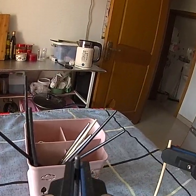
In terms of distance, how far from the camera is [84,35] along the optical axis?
169.6cm

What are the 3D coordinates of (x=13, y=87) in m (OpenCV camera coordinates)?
(-0.775, -0.119, 1.389)

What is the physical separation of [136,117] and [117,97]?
0.527 metres

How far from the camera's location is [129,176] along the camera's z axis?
39.5 cm

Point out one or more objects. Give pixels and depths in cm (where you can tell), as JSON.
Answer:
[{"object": "kettle", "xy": [86, 54], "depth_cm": 130.4}, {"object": "black chopstick", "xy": [76, 160]}, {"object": "pale wooden chopstick", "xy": [159, 181]}, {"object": "door", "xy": [129, 46], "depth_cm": 161.0}, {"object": "pink divided chopstick basket", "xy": [51, 175], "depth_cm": 25.3}]

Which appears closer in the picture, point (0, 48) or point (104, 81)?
point (0, 48)

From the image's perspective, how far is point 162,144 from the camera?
75.36 inches

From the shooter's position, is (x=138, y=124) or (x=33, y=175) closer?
(x=33, y=175)

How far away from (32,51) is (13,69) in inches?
19.60

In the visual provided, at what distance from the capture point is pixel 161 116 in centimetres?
274.0

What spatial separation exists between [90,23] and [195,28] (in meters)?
2.382

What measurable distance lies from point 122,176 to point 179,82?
4109mm

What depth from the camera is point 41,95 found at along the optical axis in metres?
1.429

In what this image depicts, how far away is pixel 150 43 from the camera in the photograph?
1.737 m

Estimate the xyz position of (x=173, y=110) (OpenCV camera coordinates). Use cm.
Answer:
(162.4, 20.6, 326.2)

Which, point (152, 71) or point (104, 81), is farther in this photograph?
point (152, 71)

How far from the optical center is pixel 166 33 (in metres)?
3.023

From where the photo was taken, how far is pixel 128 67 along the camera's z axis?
5.645ft
